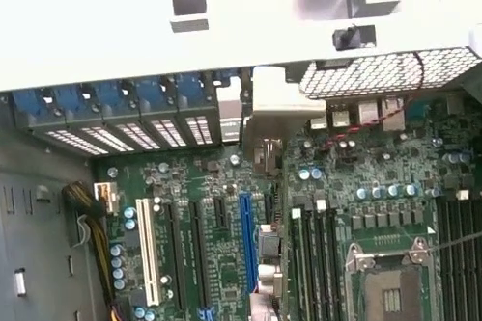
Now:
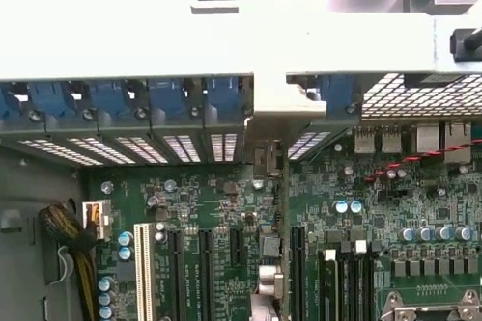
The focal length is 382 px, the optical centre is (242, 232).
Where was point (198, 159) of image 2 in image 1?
[184, 143]
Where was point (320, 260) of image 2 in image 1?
[290, 220]
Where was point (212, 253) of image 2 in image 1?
[200, 219]
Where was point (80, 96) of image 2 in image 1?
[89, 96]
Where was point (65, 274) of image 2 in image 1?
[84, 238]
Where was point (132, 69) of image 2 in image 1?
[123, 73]
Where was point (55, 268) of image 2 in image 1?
[76, 234]
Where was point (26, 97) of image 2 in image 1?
[51, 99]
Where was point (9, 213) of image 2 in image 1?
[41, 187]
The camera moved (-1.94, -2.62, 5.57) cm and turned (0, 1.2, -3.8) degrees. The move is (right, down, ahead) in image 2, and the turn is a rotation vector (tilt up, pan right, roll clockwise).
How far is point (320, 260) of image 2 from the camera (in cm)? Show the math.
In image 1: (290, 220)
Lens distortion: small
Without the rotation = (290, 220) rotated by (0, -1.2, 3.8) degrees = (283, 223)
Shift in x = 283 - 320 = -37 px
Pixels from centre = 283 - 242 = 41 px
Depth = (focal length * move right - pixels from centre * move ahead) / shift = (382 * (-1.94) - 41 * 5.57) / (-37) = (-741.08 - 228.37) / (-37) = -969.45 / (-37) = 26.2 cm
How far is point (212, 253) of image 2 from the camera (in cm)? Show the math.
In image 1: (200, 219)
Lens distortion: small
Without the rotation = (200, 219) rotated by (0, -1.2, 3.8) degrees = (193, 216)
Shift in y = 216 - 253 = -37 px
Pixels from centre = 216 - 232 = -16 px
Depth = (focal length * move down - pixels from centre * move ahead) / shift = (382 * (-2.62) - (-16) * 5.57) / (-37) = (-1000.84 - (-89.12)) / (-37) = -911.72 / (-37) = 24.6 cm
